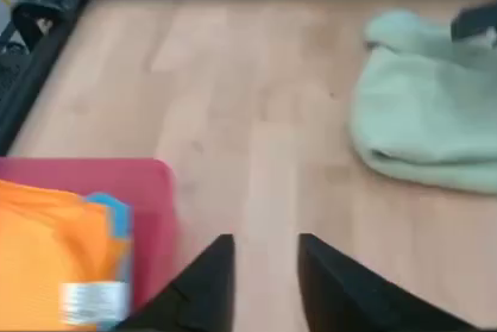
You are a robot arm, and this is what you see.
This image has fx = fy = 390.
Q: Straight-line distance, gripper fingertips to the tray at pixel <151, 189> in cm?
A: About 19.2 cm from the tray at pixel <151, 189>.
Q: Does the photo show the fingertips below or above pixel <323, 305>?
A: In the photo, the fingertips are above pixel <323, 305>.
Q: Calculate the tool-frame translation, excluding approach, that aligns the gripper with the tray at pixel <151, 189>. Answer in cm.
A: Move 7.1 cm left and 4.5 cm down.
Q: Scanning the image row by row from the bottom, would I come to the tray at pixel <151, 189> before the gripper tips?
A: No.
